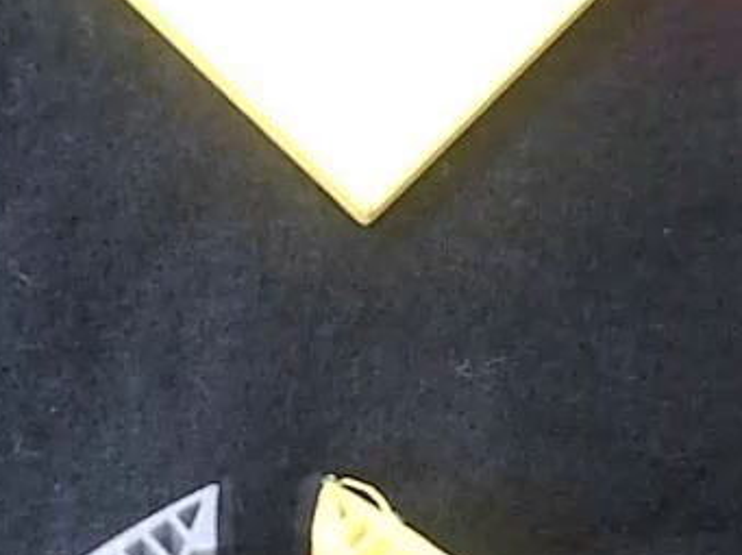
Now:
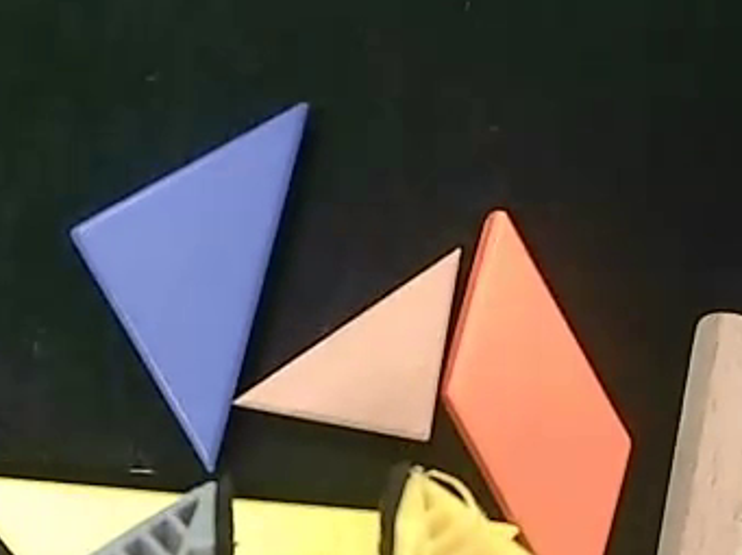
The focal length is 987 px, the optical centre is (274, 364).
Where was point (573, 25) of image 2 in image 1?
out of view
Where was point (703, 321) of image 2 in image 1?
out of view
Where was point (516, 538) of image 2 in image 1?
out of view
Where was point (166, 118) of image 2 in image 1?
out of view
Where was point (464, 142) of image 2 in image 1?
out of view
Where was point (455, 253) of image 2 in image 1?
out of view
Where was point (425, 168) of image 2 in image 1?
out of view
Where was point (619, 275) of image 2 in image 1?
out of view
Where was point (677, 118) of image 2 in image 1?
out of view
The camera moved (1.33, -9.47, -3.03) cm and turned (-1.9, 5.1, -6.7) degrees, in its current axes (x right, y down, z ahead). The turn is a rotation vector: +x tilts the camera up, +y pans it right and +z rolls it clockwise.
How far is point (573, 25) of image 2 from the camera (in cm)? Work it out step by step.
In image 1: out of view, so can't triangulate
Depth by eye ~ 18.4 cm
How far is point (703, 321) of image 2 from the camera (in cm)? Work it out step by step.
In image 1: out of view, so can't triangulate
Depth by eye ~ 18.2 cm
